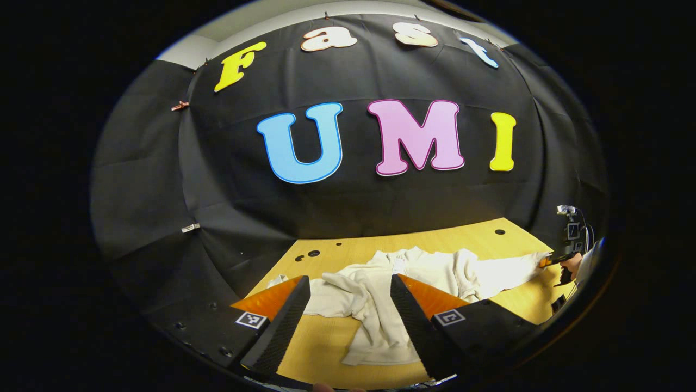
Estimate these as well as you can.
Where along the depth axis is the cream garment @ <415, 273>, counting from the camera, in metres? 0.437 m, roughly.
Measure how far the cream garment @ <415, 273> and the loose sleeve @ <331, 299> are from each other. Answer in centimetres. My estimate is 25.3 cm.
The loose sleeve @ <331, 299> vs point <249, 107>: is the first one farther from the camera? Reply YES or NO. NO
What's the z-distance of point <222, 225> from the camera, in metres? 0.659 m.
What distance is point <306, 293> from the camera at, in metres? Point <306, 293> sits about 0.132 m away.
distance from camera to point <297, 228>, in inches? Somewhere near 30.5 in.
